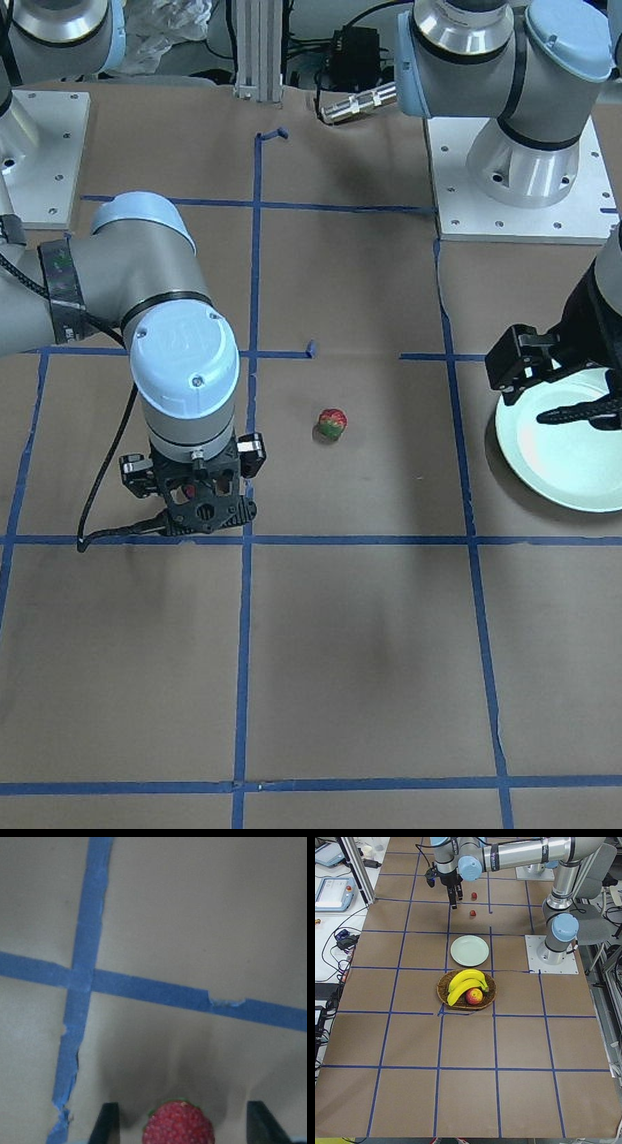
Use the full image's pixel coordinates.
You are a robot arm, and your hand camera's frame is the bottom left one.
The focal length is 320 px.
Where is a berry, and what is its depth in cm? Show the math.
Location: (177, 1138)
Edges: (142, 1133), (214, 1133)
Size in the image = 214 − 142 = 72 px
Real size ≈ 3.0 cm
Depth = focal length × real size ÷ size in the image = 320 × 3.0 ÷ 72 = 13.3 cm
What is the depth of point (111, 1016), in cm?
13.7
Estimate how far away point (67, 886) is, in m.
0.123
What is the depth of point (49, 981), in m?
0.133
